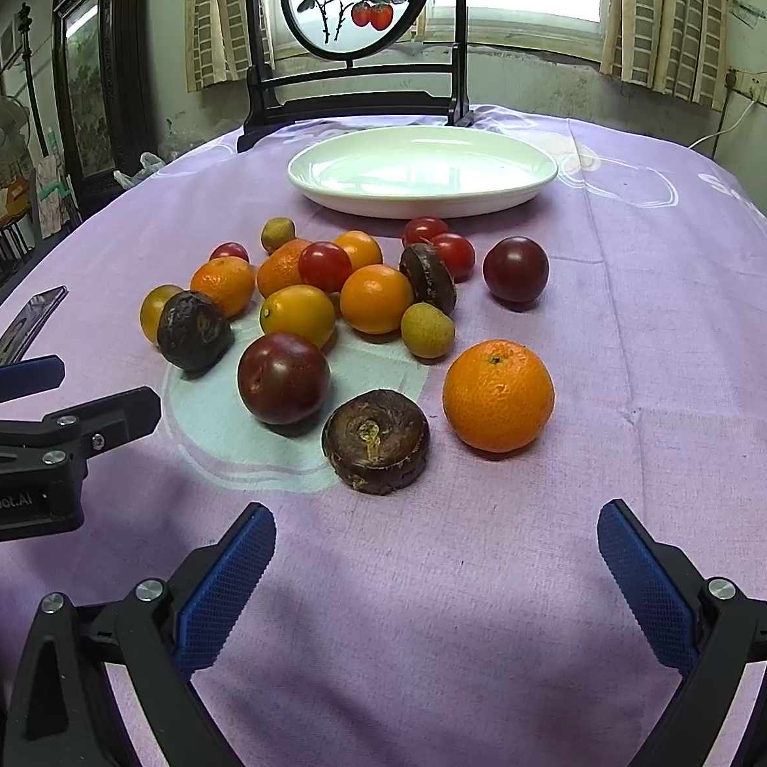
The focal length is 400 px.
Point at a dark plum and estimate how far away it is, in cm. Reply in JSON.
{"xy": [283, 378], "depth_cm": 15.4}
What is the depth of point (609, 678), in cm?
10.4
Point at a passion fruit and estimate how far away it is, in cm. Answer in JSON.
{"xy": [376, 440], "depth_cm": 15.0}
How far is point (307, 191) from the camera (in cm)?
27.8
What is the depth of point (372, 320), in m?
0.200
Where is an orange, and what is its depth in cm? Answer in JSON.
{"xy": [499, 395], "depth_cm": 14.7}
